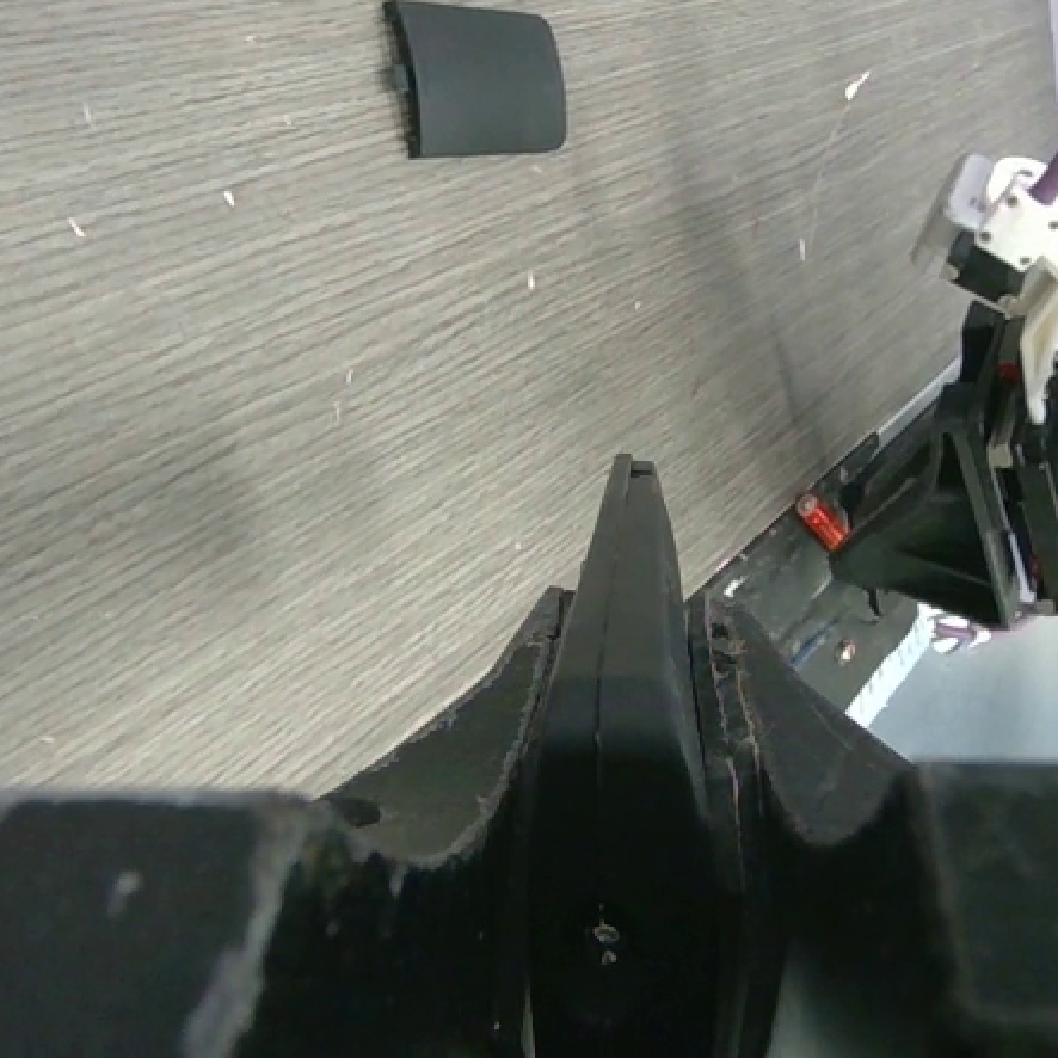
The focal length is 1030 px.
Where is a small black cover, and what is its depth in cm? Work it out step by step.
Position in the image: (476, 72)
Edges: (472, 8), (480, 154)
Apparent span = √((480 - 472)² + (154 - 8)²) = 146 px
Real span ≈ 3.8 cm
Depth = focal length · real span / apparent span = 1030 · 3.8 / 146 = 26.8 cm
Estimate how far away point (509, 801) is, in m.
0.075
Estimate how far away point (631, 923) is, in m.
0.078
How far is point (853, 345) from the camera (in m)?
0.467
